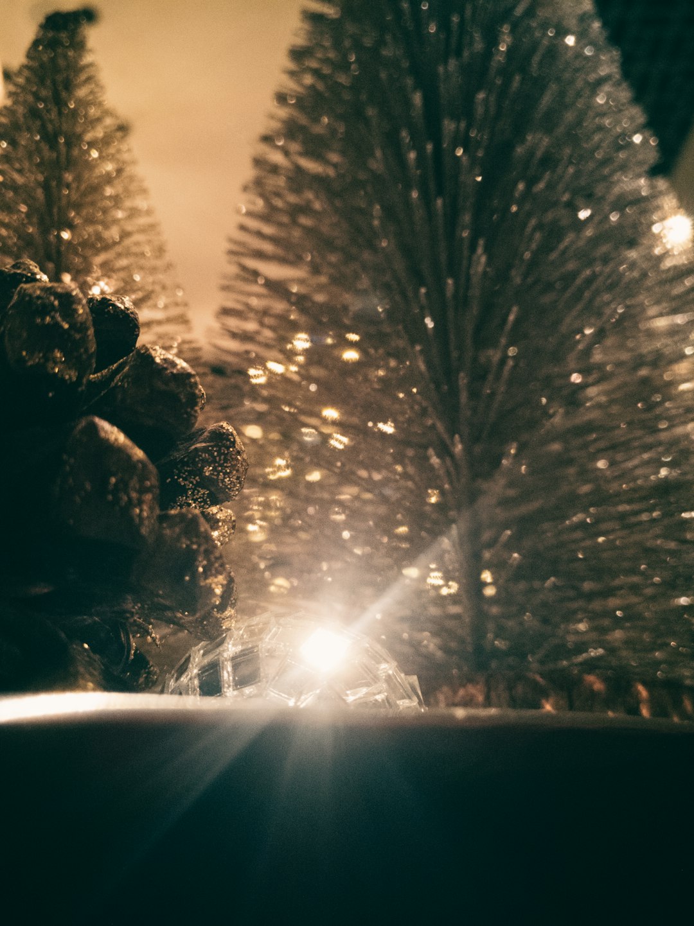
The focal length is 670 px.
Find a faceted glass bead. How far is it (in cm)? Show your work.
Pixel: (297, 668)
Edge pixels: (184, 658), (415, 677)
Apparent size = sqrt((415 - 184)^2 + (677 - 658)^2) = 232 px
Real size ≈ 2.3 cm
Depth = focal length * real size / apparent size = 670 * 2.3 / 232 = 6.6 cm
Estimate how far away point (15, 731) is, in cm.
3.3
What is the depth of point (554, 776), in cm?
4.0
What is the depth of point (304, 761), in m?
0.037
